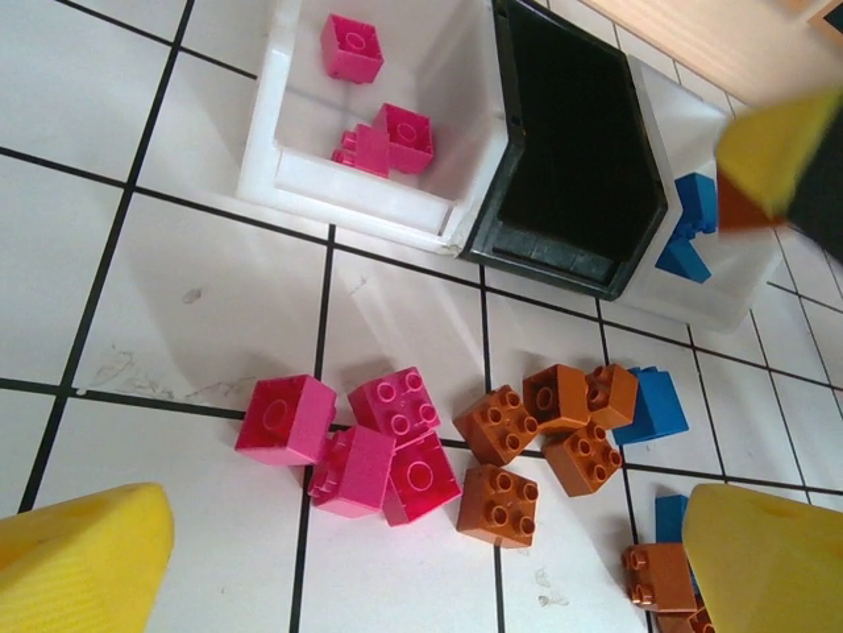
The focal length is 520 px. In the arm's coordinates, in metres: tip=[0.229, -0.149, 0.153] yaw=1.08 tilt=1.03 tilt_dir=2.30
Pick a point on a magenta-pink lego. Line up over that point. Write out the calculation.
Magenta-pink lego: pixel (291, 412)
Going straight down, the gripper lands at: (242, 551)
Gap right in the picture ≈ 0.004 m
Gap up in the picture ≈ 0.050 m
Picture right, in the arm's axes = (cos(yaw), sin(yaw)) = (cos(1.08), sin(1.08)) = (0.471, 0.882)
Picture up, in the arm's axes = (-sin(yaw), cos(yaw)) = (-0.882, 0.471)
Move = gap right · picture right + gap up · picture up = 0.004 · (0.471, 0.882) + 0.050 · (-0.882, 0.471) = (-0.042, 0.027) m
Goal = tip + move = (0.229, -0.149) + (-0.042, 0.027) = (0.187, -0.122) m
Distance to move = √((-0.042)² + 0.027²) = 0.050 m
Lined up already (within 0.02 m)? 0.050 ≥ 0.02, so no
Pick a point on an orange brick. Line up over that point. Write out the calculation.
Orange brick: pixel (498, 500)
Going straight down, the gripper lands at: (242, 551)
Gap right in the picture ≈ 0.112 m
Gap up in the picture ≈ 0.026 m
Picture right, in the arm's axes = (cos(yaw), sin(yaw)) = (cos(1.08), sin(1.08)) = (0.471, 0.882)
Picture up, in the arm's axes = (-sin(yaw), cos(yaw)) = (-0.882, 0.471)
Move = gap right · picture right + gap up · picture up = 0.112 · (0.471, 0.882) + 0.026 · (-0.882, 0.471) = (0.030, 0.111) m
Goal = tip + move = (0.229, -0.149) + (0.030, 0.111) = (0.259, -0.038) m
Distance to move = √(0.030² + 0.111²) = 0.115 m
Lined up already (within 0.02 m)? 0.115 ≥ 0.02, so no
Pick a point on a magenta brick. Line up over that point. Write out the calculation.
Magenta brick: pixel (393, 405)
Going straight down, the gripper lands at: (242, 551)
Gap right in the picture ≈ 0.054 m
Gap up in the picture ≈ 0.064 m
Picture right, in the arm's axes = (cos(yaw), sin(yaw)) = (cos(1.08), sin(1.08)) = (0.471, 0.882)
Picture up, in the arm's axes = (-sin(yaw), cos(yaw)) = (-0.882, 0.471)
Move = gap right · picture right + gap up · picture up = 0.054 · (0.471, 0.882) + 0.064 · (-0.882, 0.471) = (-0.031, 0.078) m
Goal = tip + move = (0.229, -0.149) + (-0.031, 0.078) = (0.198, -0.071) m
Distance to move = √((-0.031)² + 0.078²) = 0.084 m
Lined up already (within 0.02 m)? 0.084 ≥ 0.02, so no
